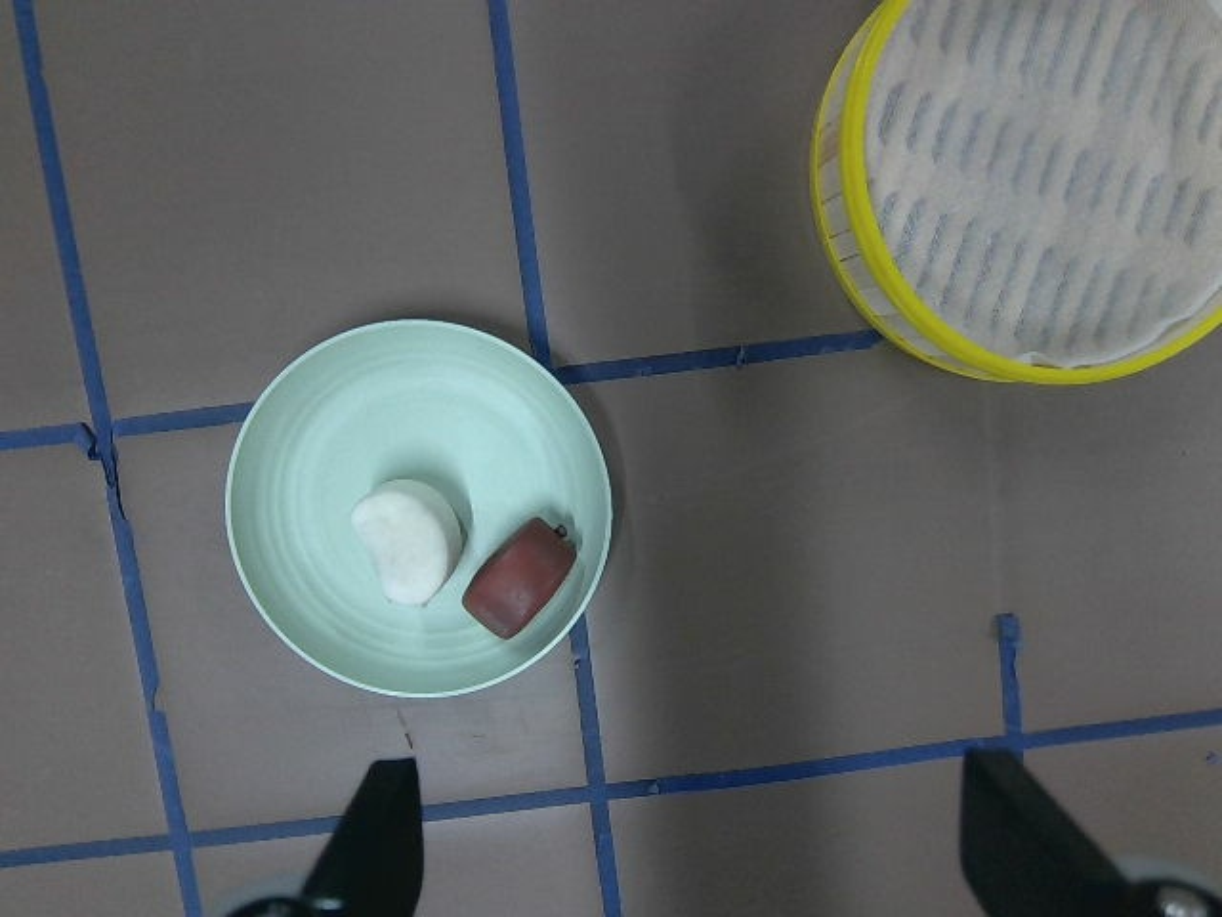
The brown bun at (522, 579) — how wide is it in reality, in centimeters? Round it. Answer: About 4 centimeters
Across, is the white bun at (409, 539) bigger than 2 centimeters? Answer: Yes
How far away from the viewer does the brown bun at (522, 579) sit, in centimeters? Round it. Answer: About 44 centimeters
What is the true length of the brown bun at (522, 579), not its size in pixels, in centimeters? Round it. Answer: About 6 centimeters
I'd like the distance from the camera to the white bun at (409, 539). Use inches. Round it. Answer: About 17 inches
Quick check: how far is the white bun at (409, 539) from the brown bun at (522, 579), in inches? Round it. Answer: About 2 inches
